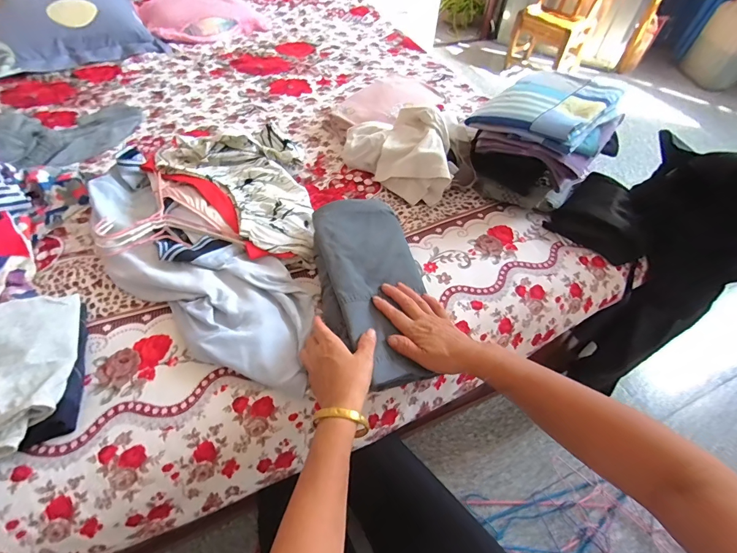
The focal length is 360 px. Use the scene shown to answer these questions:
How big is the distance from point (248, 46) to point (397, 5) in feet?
2.612

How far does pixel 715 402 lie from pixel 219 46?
1.729 metres

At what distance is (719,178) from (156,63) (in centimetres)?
128.3

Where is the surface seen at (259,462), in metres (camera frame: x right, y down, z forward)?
(-0.134, 0.228, 0.445)

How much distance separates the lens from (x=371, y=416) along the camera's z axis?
1.603ft

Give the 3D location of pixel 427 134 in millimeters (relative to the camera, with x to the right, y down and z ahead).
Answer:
(112, -268, 691)

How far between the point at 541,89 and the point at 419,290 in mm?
468

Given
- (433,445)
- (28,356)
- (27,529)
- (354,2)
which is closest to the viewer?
(27,529)

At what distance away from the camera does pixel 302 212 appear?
62.7 cm

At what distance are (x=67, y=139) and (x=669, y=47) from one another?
270.1 centimetres

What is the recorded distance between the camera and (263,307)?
1.639 ft

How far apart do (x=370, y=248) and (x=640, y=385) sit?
3.023 feet

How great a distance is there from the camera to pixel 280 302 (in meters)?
0.515

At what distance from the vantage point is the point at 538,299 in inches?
22.45

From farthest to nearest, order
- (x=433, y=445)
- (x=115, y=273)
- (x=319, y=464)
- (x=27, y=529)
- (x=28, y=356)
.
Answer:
(x=433, y=445)
(x=115, y=273)
(x=28, y=356)
(x=27, y=529)
(x=319, y=464)

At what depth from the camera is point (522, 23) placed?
75.47 inches

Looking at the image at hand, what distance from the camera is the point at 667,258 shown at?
626 millimetres

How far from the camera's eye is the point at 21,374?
42.3cm

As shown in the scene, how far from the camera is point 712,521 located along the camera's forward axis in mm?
267

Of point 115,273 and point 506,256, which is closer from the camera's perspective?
point 115,273

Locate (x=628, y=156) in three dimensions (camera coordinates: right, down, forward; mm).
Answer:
(1136, -525, 1593)

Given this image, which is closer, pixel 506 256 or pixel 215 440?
pixel 215 440

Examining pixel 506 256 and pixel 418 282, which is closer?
pixel 418 282
